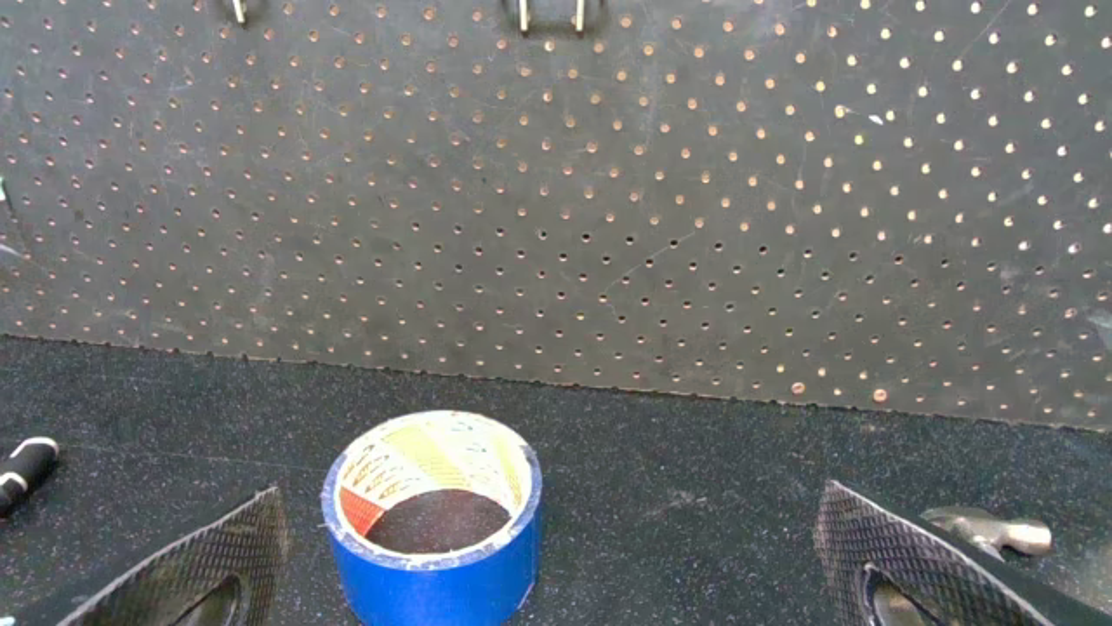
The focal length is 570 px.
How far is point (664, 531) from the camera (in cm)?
28.2
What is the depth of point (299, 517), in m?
0.28
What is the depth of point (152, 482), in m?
0.30
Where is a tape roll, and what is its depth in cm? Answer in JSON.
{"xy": [438, 463], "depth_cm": 28.1}
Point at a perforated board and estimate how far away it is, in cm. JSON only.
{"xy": [747, 199], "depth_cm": 31.4}
